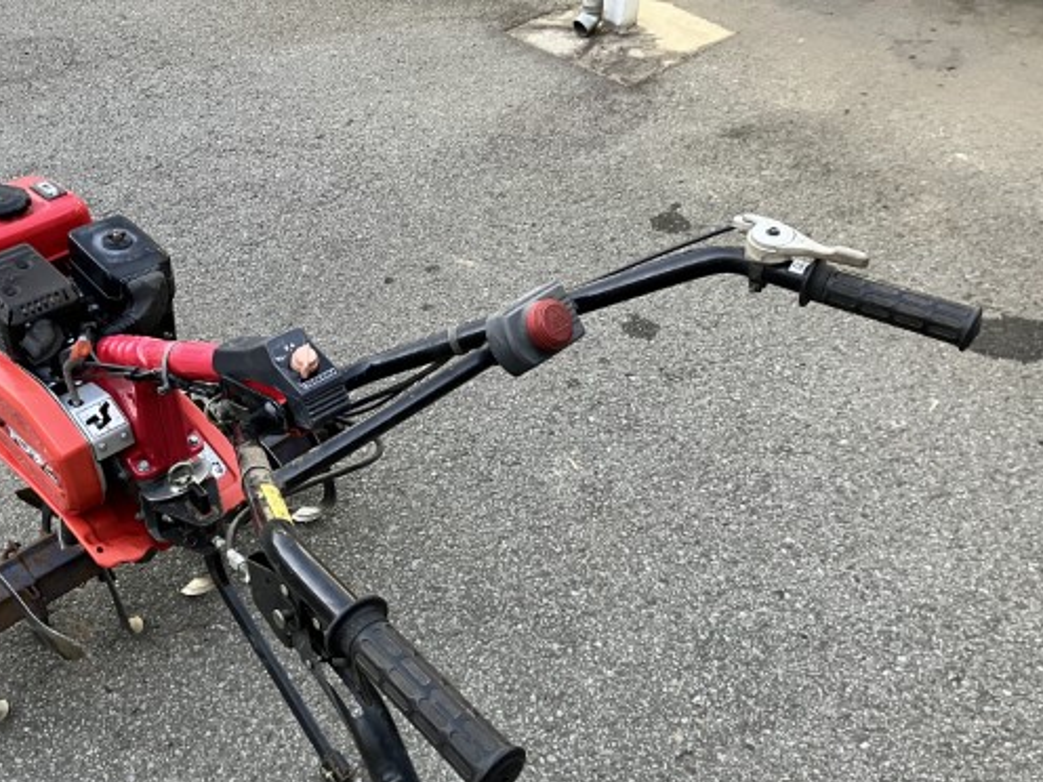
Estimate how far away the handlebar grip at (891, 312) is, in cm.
86.5
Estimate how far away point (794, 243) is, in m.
0.889
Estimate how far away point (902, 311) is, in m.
0.844
